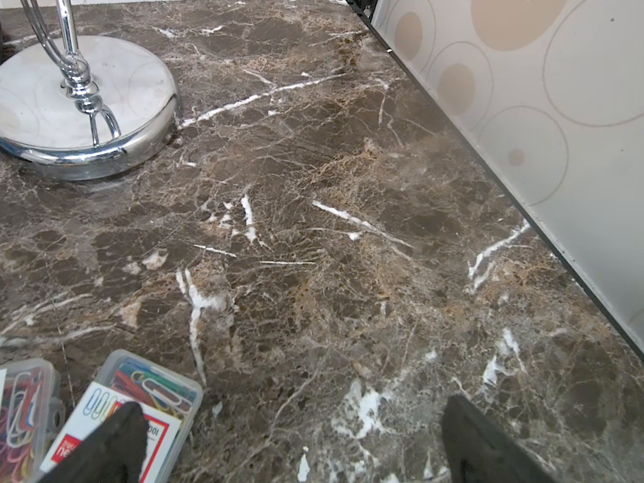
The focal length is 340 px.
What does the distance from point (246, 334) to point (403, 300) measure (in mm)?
113

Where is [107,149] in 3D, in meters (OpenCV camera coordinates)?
(-0.157, -0.063, 0.231)

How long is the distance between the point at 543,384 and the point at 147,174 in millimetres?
313

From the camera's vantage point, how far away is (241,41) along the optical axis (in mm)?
360

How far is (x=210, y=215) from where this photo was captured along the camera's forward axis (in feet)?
0.807

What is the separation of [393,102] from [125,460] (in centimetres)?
35.8

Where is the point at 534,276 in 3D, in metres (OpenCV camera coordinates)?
(0.167, 0.025, 0.286)

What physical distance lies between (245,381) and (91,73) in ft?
0.843

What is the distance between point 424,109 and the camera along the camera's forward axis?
36.7 centimetres

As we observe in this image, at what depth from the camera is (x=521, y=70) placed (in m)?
0.365

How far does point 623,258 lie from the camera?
0.334 m

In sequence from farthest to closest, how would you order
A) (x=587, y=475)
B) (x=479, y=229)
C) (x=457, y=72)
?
(x=457, y=72) → (x=479, y=229) → (x=587, y=475)

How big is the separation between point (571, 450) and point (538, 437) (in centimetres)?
2.1

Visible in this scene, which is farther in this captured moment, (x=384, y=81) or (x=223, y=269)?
(x=384, y=81)

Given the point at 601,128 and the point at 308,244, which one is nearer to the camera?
the point at 308,244

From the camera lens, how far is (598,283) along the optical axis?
0.357m

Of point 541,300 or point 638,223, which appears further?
point 638,223

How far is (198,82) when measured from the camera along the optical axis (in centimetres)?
31.2

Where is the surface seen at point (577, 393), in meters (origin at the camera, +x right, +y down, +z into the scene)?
(0.169, 0.094, 0.245)

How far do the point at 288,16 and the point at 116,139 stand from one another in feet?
0.912

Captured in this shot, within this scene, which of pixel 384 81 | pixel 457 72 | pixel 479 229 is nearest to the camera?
pixel 479 229

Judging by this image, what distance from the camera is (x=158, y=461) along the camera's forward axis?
14.9 cm

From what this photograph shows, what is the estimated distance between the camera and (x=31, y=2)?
0.164 m
